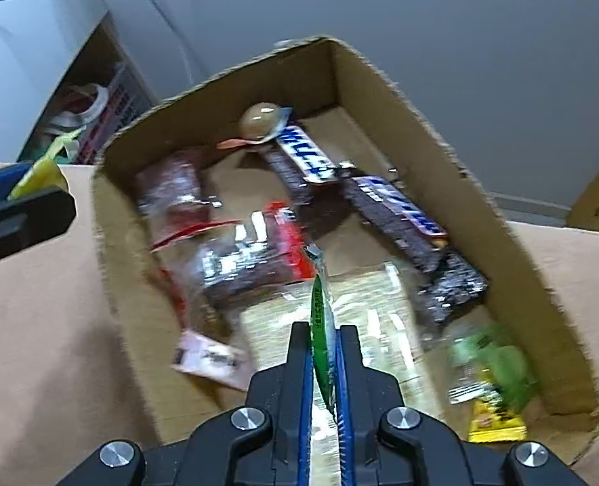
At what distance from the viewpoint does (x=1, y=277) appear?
0.277 meters

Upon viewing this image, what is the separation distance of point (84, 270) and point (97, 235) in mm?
85

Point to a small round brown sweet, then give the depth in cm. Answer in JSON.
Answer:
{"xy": [263, 120], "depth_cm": 23.8}

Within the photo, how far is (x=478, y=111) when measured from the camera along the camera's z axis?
0.657 m

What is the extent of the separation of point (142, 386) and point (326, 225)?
13.3cm

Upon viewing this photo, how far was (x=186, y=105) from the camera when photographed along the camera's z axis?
0.747ft

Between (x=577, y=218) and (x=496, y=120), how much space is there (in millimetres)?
343

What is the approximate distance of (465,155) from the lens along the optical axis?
2.578 feet

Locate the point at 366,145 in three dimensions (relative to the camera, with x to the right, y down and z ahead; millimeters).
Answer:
(42, -61, 255)

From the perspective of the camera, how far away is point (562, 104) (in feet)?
1.873

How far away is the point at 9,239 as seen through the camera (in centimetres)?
11.5

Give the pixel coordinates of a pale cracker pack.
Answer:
(370,338)

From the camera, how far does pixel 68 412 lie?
229 millimetres

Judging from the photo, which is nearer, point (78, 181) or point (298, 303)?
point (298, 303)

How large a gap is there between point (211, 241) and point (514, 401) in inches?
6.95

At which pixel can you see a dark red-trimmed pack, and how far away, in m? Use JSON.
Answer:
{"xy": [248, 257], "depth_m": 0.213}

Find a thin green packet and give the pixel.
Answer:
[319,318]

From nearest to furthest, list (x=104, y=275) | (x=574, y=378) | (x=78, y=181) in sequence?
(x=574, y=378), (x=104, y=275), (x=78, y=181)

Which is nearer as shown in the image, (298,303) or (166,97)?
(298,303)

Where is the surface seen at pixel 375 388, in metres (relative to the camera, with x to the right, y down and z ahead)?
(0.017, 0.034, 0.091)

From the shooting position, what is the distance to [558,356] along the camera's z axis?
15.6 cm
